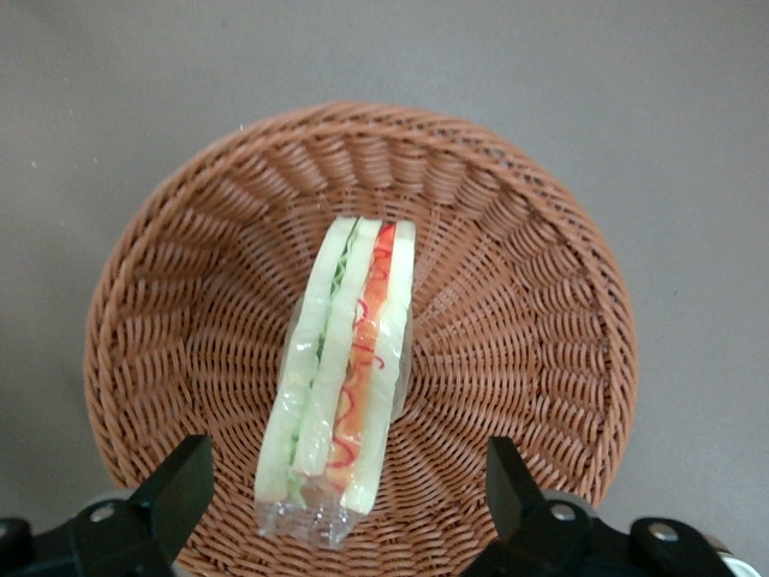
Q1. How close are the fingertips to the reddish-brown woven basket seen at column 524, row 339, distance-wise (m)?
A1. 0.159m

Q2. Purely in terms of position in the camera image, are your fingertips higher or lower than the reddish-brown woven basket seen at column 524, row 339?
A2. lower

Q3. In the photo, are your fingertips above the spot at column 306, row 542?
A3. yes

